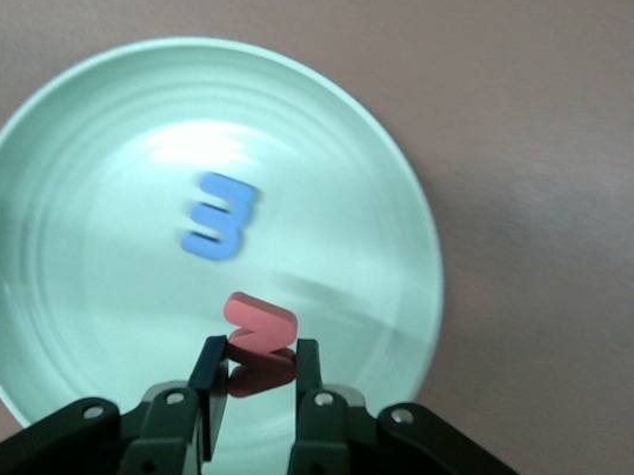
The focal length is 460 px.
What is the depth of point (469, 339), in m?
0.210
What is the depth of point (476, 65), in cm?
19.3
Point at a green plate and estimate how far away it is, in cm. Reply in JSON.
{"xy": [64, 153], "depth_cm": 19.6}
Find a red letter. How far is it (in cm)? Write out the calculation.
Location: (259, 330)
Endpoints: (259, 299), (266, 390)
Apparent size = sqrt((266 - 259)^2 + (390 - 299)^2) = 91 px
Real size: about 3.1 cm
Depth = focal length * real size / apparent size = 460 * 3.1 / 91 = 15.7 cm
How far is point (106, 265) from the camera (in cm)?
20.9
